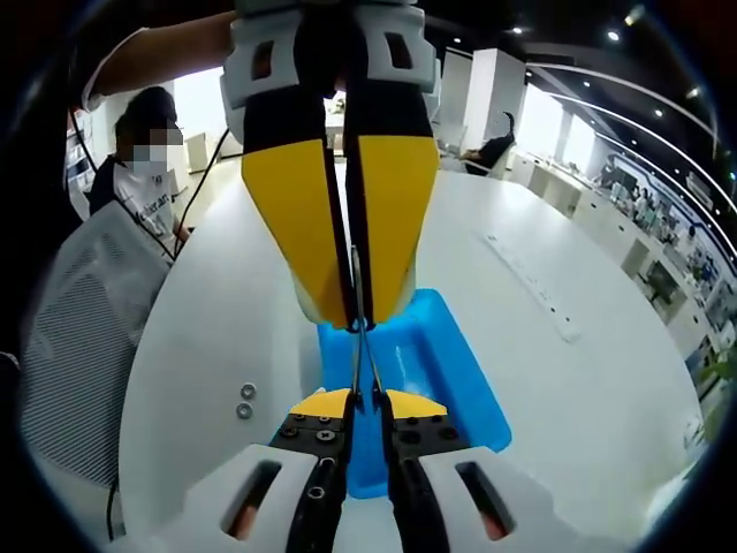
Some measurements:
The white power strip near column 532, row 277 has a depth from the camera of 37.0 centimetres.
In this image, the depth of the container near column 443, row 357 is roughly 22.1 centimetres.
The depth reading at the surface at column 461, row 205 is 56.7 centimetres.
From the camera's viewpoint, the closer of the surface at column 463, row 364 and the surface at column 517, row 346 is the surface at column 463, row 364.
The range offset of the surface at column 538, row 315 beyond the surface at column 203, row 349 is 8.7 centimetres.
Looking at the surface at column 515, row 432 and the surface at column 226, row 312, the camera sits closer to the surface at column 515, row 432.
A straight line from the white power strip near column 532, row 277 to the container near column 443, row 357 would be 27.9 centimetres long.
